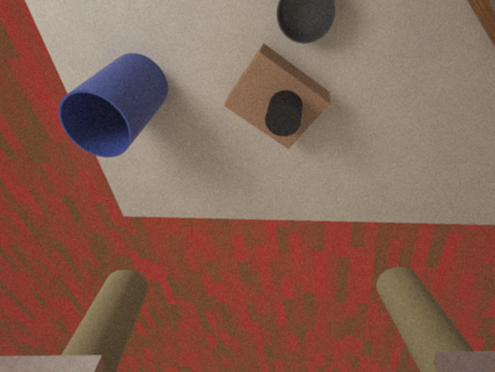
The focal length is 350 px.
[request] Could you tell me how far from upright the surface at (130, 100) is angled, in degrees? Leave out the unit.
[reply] 0
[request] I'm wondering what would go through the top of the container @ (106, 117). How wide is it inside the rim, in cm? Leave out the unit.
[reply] 6.9
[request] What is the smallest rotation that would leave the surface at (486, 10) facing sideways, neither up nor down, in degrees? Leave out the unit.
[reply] 90
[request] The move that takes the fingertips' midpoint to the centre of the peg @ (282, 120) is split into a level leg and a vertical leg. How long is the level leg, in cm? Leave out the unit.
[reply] 7.3
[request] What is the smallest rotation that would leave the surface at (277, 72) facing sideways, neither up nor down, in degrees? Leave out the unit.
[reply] 90
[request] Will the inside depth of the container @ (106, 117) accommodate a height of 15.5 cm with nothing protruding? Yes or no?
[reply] no
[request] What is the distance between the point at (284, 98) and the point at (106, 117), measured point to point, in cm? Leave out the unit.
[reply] 20.7
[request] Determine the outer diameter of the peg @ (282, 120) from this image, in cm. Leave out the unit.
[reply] 3.6
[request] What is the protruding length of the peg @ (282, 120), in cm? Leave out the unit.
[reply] 3.3
